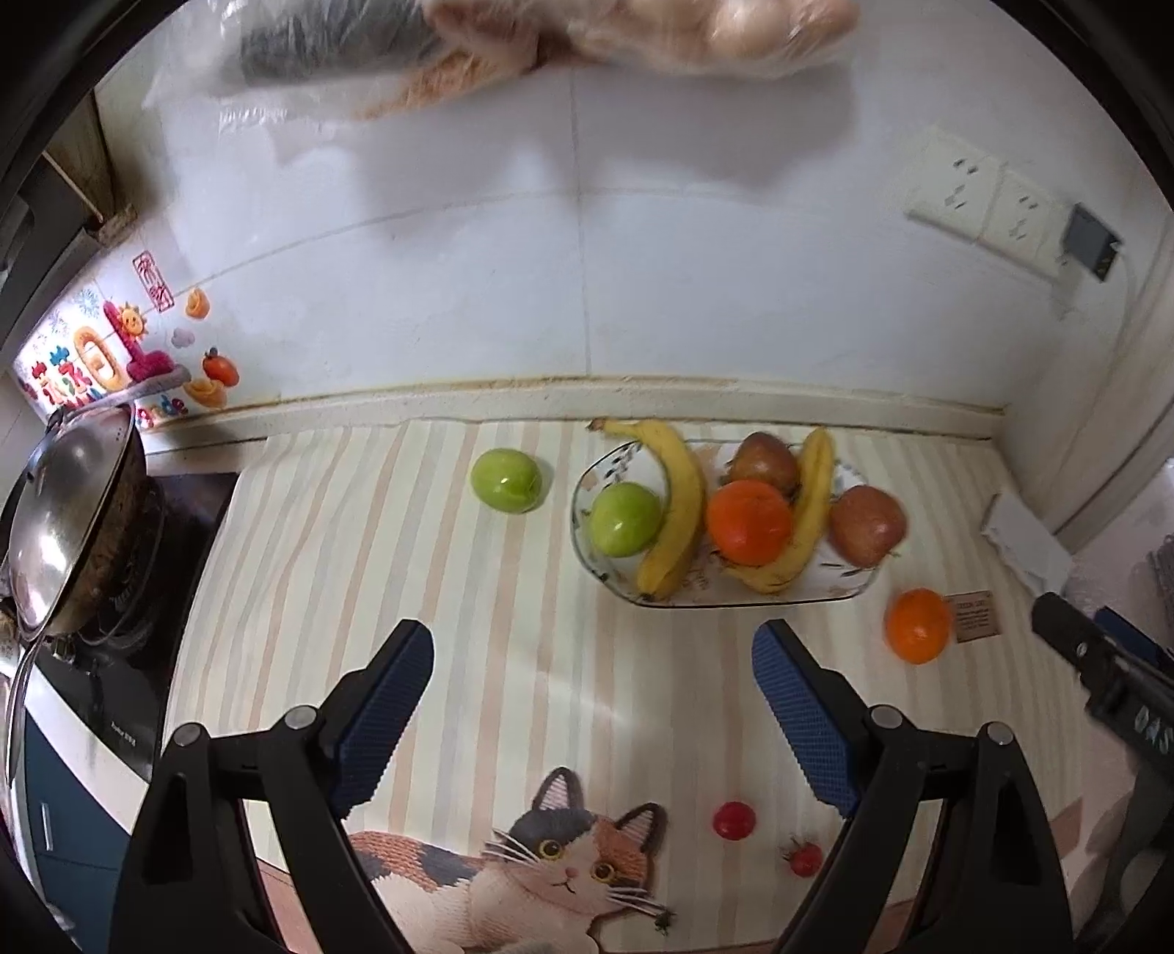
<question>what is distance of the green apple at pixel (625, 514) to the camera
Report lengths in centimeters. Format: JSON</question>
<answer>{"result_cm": 32.8}</answer>
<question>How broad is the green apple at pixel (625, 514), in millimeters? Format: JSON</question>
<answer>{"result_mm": 53}</answer>
